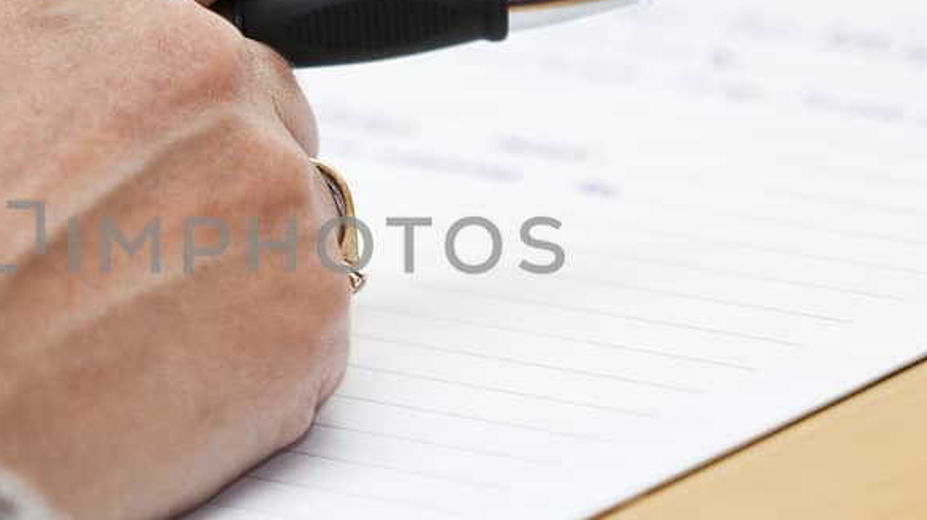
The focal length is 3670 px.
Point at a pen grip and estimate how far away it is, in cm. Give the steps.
Location: (367, 10)
Opposite edges: (214, 7), (505, 7)
Span in the image = 505 - 214 = 291 px
True span ~ 4.0 cm
Distance = focal length * true span / span in the image = 3670 * 4.0 / 291 = 50.4 cm
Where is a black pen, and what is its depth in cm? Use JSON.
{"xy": [261, 10], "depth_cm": 50.0}
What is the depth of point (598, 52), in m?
0.560
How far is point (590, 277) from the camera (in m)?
0.494
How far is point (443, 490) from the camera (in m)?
0.454
